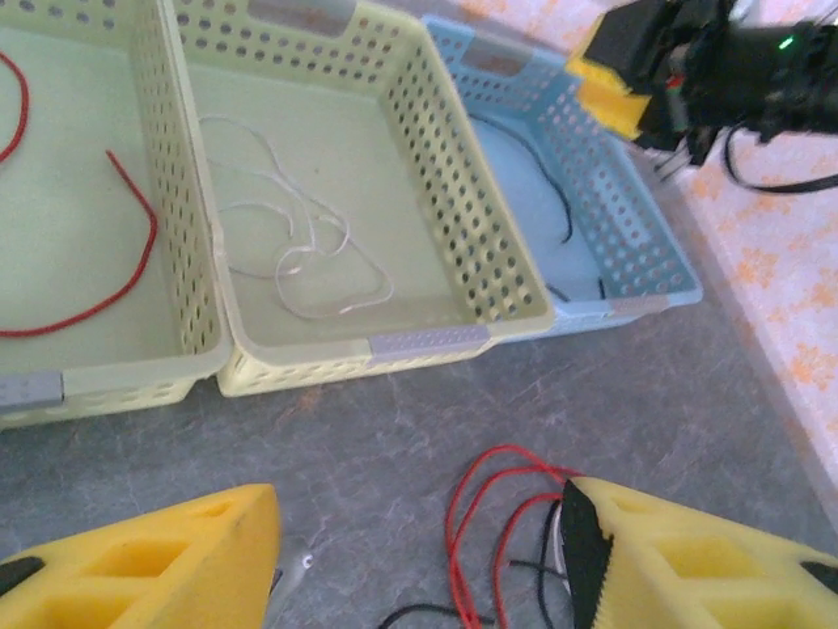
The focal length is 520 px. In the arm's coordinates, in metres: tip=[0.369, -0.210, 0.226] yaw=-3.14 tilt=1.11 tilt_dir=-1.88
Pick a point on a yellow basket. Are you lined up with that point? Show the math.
Yellow basket: pixel (94, 58)
Where the gripper would land if lowered straight down: (198, 589)
Error right in the image: about -0.139 m
Error up in the image: about 0.318 m
Image right, in the arm's axes = (cos(yaw), sin(yaw)) = (cos(-3.14), sin(-3.14)) = (-1.000, -0.002)
Image up, in the arm's axes = (-sin(yaw), cos(yaw)) = (0.002, -1.000)
Move = error right * image right + error up * image up = -0.139 * (-1.000, -0.002) + 0.318 * (0.002, -1.000) = (0.140, -0.318) m
Target = tip + move = (0.369, -0.210) + (0.140, -0.318) = (0.509, -0.528) m
Length of the move = sqrt(0.140^2 + (-0.318)^2) = 0.347 m
Lined up (within 0.02 m)? 0.347 >= 0.02, so no
